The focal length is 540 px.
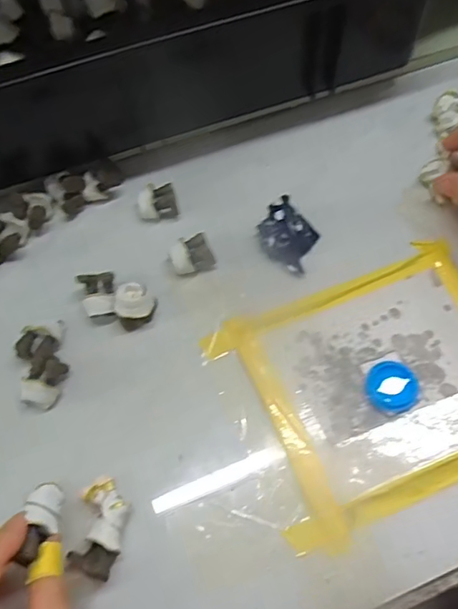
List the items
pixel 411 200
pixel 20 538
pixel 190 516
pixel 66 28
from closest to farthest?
1. pixel 20 538
2. pixel 190 516
3. pixel 66 28
4. pixel 411 200

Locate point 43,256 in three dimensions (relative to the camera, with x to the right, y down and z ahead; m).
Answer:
(-0.127, -0.033, 0.367)

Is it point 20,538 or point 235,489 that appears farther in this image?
point 235,489

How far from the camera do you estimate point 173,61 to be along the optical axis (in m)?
0.393

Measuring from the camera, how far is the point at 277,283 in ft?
1.139

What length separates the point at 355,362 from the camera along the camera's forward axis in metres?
0.318

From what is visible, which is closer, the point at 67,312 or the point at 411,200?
the point at 67,312

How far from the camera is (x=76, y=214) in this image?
1.244 ft

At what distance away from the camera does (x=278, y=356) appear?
0.324m

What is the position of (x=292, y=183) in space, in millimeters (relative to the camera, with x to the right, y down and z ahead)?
(45, -87, 386)

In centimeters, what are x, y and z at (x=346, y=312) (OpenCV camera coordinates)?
(7.3, 0.5, 33.4)

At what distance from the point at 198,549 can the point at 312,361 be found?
0.403 feet

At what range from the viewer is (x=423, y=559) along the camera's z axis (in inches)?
10.78

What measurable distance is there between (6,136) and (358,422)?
313 millimetres

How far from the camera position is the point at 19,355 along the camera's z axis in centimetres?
31.9

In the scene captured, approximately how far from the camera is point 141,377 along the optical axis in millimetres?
326

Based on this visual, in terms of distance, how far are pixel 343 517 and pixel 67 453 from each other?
15.6 cm

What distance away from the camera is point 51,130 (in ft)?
1.306

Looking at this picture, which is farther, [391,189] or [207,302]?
[391,189]

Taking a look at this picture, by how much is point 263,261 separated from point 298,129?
0.407ft

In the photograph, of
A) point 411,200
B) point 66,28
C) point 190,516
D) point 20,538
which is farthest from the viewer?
point 411,200

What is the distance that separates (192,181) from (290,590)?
0.267m

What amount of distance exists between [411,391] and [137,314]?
0.550 ft
